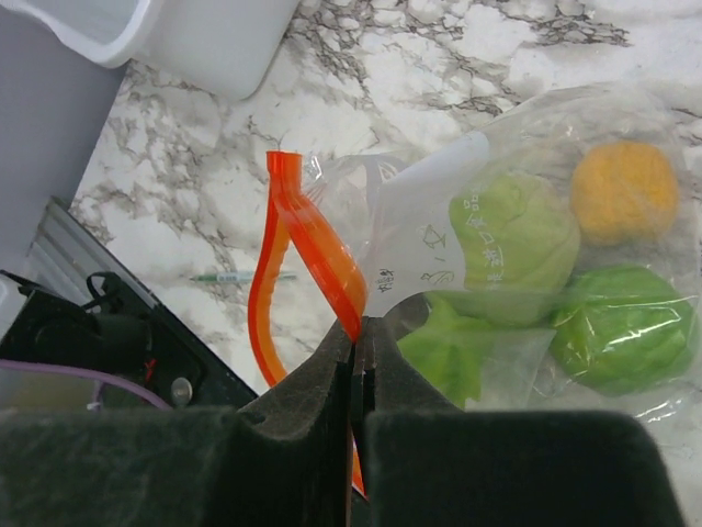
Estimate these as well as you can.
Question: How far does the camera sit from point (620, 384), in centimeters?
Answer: I'd estimate 23.8 centimeters.

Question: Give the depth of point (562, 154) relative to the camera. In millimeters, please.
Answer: That's 302 millimeters.

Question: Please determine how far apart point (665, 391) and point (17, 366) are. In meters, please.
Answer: 0.473 meters

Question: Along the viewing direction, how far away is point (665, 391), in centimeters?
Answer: Roughly 26.5 centimeters.

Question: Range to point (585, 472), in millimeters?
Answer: It's roughly 30 millimeters from the lens.

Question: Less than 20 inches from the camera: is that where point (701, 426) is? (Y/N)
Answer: Y.

